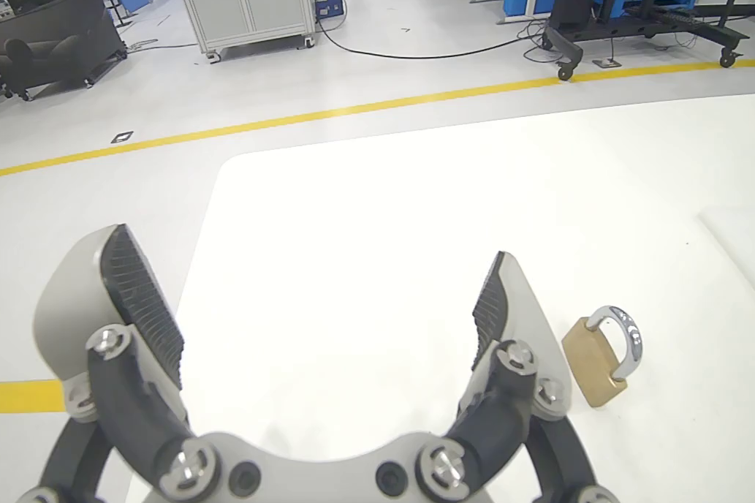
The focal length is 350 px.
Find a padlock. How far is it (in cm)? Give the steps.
Pixel: (596, 362)
Edge pixels: (586, 316), (624, 388)
Span in the image = sqrt((624 - 586)**2 + (388 - 316)**2) = 81 px
True span ~ 4.3 cm
Distance from the camera = focal length * true span / span in the image = 350 * 4.3 / 81 = 18.6 cm
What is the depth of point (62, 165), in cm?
209.4
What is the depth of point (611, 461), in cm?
18.6
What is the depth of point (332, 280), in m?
0.303
